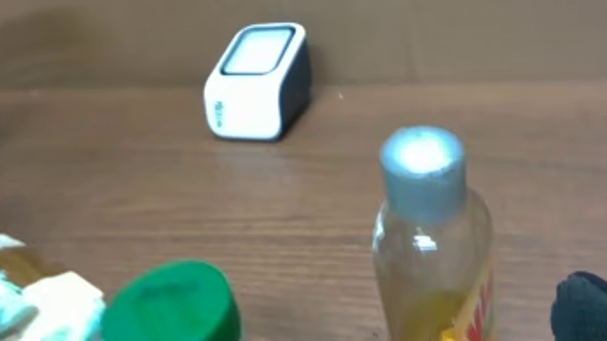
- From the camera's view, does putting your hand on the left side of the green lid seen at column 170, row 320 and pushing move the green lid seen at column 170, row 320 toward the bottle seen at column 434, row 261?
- yes
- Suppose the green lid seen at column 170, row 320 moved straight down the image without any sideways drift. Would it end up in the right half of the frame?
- no
